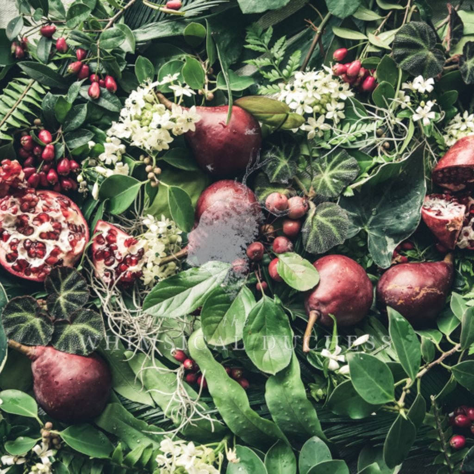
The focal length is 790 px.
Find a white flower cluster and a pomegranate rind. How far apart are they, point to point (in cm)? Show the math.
White flower cluster: at (150, 122), depth ≈ 72.7 cm
Pomegranate rind: at (443, 218), depth ≈ 72.2 cm
Gap across the image ≈ 28.3 cm
Depth gap = 72.7 − 72.2 = 0.5 cm
Distance = √(gap across the image² + depth gap²) = √(28.3² + 0.5²) = 28.3 cm
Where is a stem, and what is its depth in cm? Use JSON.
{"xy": [315, 40], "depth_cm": 76.2}
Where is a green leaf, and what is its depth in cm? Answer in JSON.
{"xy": [184, 290], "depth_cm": 72.1}
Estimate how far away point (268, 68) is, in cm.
77.4
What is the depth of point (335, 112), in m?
0.74
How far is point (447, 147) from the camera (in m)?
0.75
